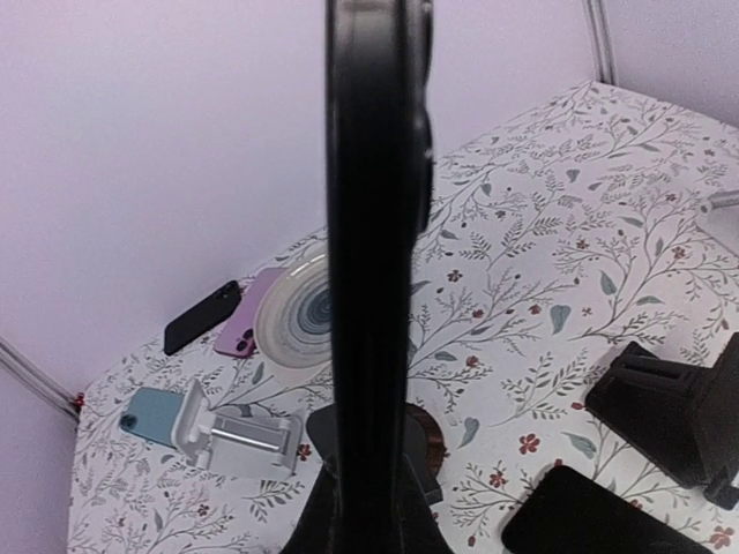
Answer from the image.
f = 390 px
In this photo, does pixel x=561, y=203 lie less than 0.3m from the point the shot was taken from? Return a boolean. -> false
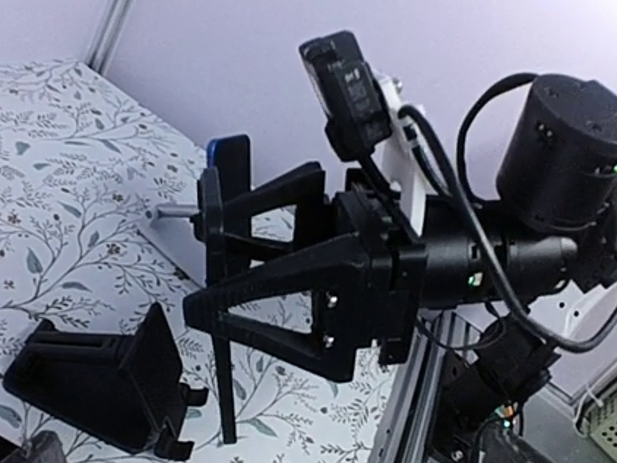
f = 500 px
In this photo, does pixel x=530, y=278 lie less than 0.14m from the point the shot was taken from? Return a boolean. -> false
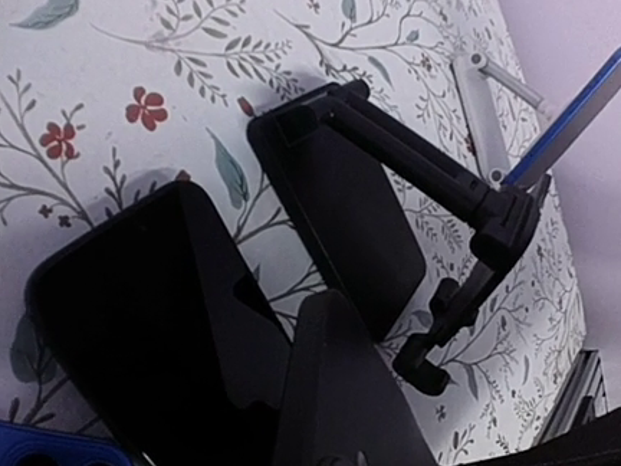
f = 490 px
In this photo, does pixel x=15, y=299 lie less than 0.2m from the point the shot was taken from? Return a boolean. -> true
